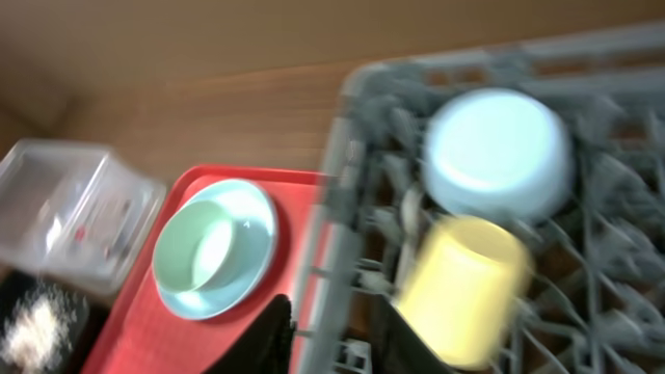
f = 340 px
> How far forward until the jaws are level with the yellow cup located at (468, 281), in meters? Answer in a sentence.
Along the tool axis, the yellow cup located at (468, 281) sits beyond the tool tip by 0.093 meters.
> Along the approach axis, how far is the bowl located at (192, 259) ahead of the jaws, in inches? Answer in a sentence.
For the fingertips to be even with the bowl located at (192, 259), the arm must advance 11.6 inches.
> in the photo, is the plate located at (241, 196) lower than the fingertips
No.
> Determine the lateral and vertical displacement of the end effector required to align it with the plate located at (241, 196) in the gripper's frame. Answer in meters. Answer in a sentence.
The sideways and vertical offset from the gripper's axis to the plate located at (241, 196) is 0.122 meters to the left and 0.133 meters down.
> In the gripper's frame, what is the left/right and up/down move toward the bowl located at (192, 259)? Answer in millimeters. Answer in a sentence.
The alignment correction needed for the bowl located at (192, 259) in gripper coordinates is 185 millimeters to the left and 204 millimeters down.
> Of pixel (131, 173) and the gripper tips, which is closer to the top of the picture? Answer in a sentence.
Pixel (131, 173) is nearer the top of the picture than the gripper tips.
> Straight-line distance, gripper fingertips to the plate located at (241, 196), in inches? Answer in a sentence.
The separation between the fingertips and the plate located at (241, 196) measures 15.2 inches.
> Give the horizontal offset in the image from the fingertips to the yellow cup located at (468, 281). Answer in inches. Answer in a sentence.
Lining my fingers up with the yellow cup located at (468, 281) takes a sideways move of 3.3 inches to the right.
